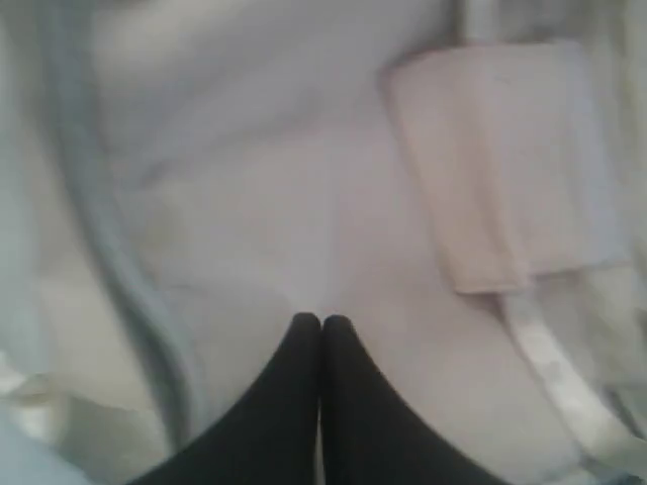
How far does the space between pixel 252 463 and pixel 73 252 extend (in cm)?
22.5

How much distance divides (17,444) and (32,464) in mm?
13

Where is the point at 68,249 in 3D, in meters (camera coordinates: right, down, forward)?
(-0.129, 0.013, 0.255)

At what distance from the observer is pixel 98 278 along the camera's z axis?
247mm

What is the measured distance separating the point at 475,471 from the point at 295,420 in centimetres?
2.6

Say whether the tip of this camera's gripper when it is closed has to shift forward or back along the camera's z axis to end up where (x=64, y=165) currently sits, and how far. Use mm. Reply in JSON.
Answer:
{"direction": "forward", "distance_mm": 133}

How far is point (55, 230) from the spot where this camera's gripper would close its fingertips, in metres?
0.195

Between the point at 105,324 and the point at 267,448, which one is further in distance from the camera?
the point at 105,324

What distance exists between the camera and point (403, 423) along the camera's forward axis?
7.5cm

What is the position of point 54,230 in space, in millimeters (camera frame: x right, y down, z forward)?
(-138, 4, 257)

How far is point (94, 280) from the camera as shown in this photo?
0.248 meters

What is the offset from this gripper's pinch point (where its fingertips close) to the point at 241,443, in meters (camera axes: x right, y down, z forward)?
(-0.010, -0.003, -0.053)

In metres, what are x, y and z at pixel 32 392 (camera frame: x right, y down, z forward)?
(-0.139, 0.081, 0.241)

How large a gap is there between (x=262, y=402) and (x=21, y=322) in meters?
0.233

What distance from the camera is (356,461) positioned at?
0.211 ft

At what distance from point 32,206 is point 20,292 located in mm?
45

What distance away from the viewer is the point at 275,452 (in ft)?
0.213

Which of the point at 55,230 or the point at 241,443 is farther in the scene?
the point at 55,230

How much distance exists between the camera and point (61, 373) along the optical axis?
0.794 ft

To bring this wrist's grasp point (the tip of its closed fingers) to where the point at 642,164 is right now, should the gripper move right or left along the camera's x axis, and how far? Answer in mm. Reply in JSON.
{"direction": "right", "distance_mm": 150}

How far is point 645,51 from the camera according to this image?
0.758 ft

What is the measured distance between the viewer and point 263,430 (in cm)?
7.1

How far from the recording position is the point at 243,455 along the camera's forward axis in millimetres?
64

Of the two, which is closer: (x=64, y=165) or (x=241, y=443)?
(x=241, y=443)

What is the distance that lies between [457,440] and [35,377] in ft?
0.670
